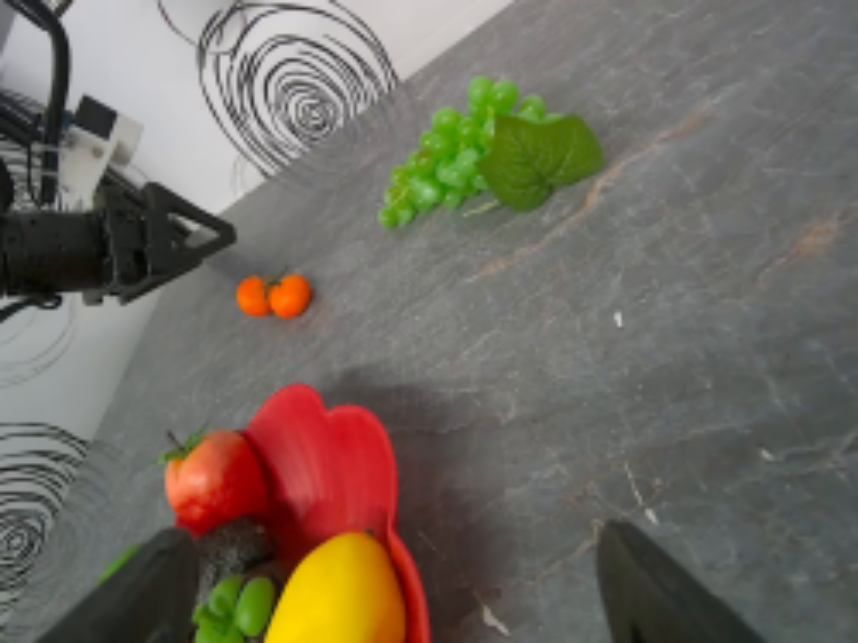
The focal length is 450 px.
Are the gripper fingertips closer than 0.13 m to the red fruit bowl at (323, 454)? Nope.
